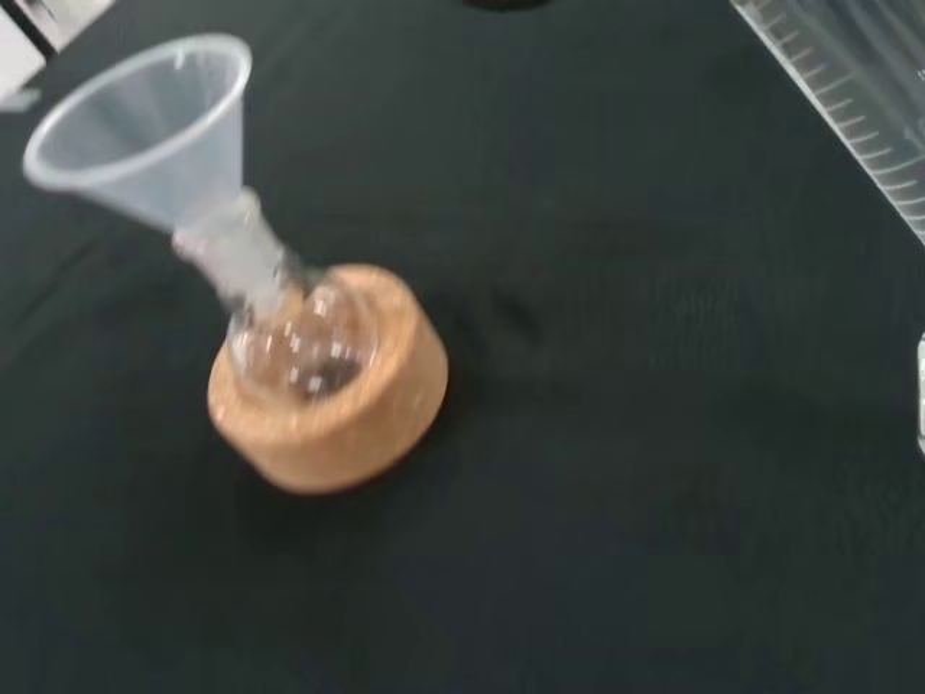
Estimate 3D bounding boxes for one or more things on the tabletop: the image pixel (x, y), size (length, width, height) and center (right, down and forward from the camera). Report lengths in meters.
1. cork ring stand: [356, 434]; [0.077, 0.060, 0.031]; [-0.043, 0.015, 0.305] m

